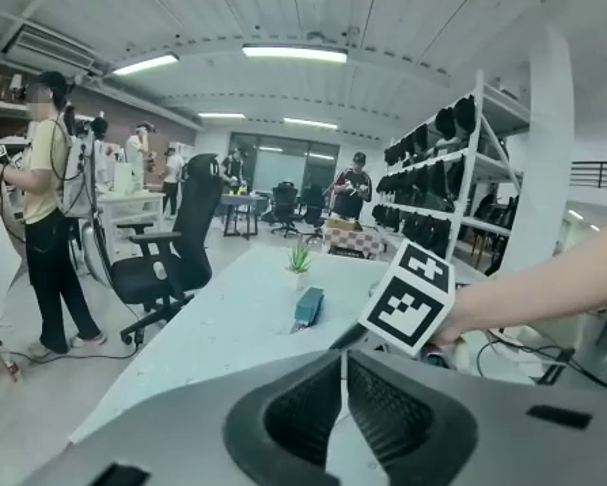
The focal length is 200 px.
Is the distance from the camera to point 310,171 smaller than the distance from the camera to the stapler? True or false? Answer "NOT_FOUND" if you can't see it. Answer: False.
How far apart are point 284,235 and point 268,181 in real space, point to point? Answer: 1.57 metres.
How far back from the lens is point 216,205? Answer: 1.16 metres.
